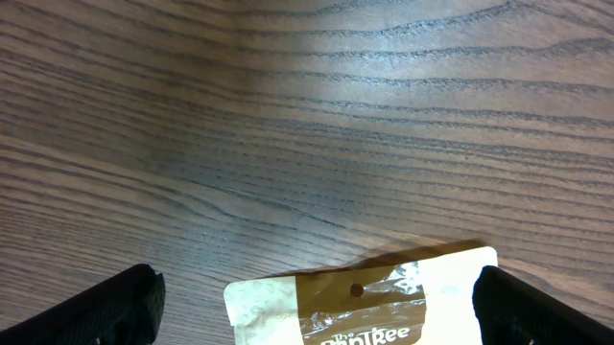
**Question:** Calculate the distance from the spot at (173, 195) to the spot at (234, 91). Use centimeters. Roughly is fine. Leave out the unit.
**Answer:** 6

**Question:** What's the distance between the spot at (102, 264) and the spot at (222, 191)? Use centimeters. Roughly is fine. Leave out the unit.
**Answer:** 8

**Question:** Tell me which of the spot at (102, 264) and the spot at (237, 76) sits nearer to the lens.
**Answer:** spot at (237, 76)

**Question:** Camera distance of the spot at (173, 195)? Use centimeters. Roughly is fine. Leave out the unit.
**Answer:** 16

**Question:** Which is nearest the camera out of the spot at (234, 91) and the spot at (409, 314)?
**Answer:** spot at (234, 91)

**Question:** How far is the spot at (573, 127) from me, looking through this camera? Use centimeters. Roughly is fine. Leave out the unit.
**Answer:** 15

